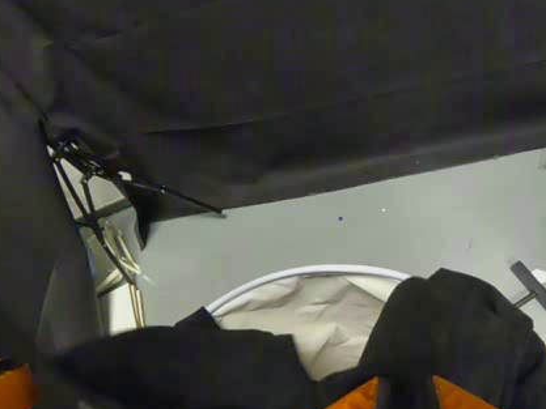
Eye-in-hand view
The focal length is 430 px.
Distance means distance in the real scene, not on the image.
**Measure how far the spot at pixel (423,28) and the spot at pixel (136,122) are from each other.**
around 0.692 m

**Estimate depth: the spot at pixel (51,234).**
around 0.948 m

**The spot at pixel (445,148) — depth?**
around 1.043 m

